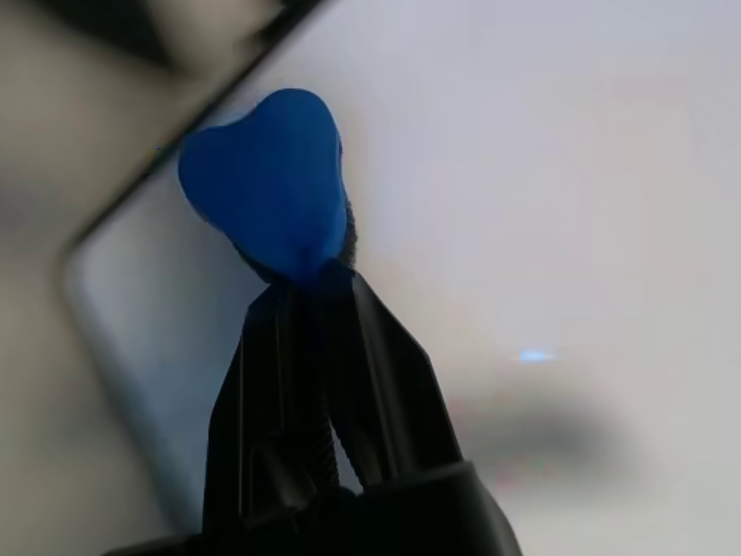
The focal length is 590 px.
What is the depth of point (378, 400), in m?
0.086
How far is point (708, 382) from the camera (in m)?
0.148
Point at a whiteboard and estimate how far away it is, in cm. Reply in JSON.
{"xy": [575, 186], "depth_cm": 15.4}
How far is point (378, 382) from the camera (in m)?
0.088
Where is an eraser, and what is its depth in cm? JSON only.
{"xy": [267, 186], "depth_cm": 12.7}
